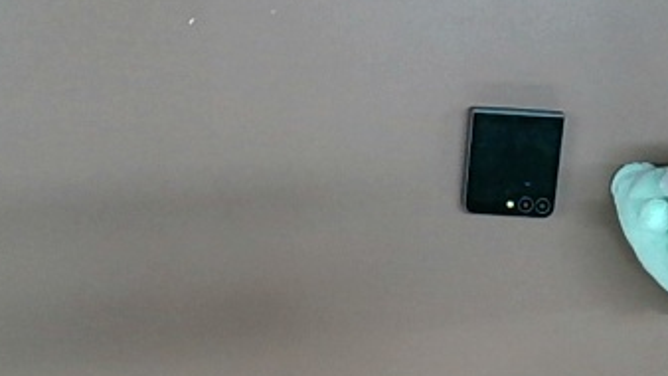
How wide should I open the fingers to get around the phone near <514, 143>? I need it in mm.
The physical width of the phone near <514, 143> comes out to 71 millimetres.
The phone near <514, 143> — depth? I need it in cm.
The phone near <514, 143> appears at a camera distance of 59.5 centimetres.
